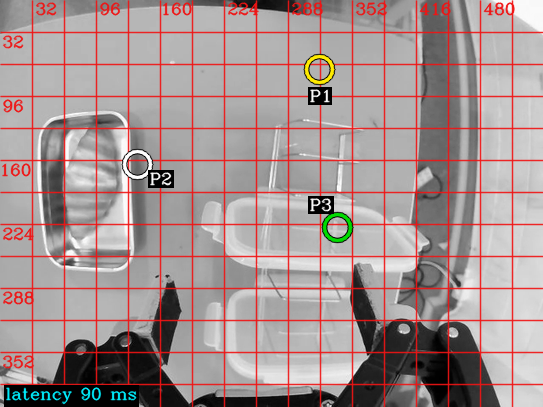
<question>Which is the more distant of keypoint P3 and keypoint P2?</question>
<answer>keypoint P2</answer>
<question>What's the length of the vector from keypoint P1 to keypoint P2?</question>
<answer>I get 26.5 cm.</answer>
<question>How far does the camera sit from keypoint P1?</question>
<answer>37.6 cm.</answer>
